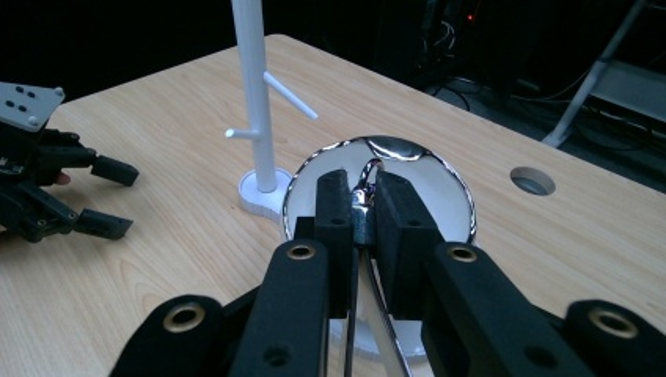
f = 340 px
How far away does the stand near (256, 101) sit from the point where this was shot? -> 0.279 metres
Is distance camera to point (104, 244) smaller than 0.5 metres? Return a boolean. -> True
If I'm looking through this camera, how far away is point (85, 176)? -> 0.376 metres
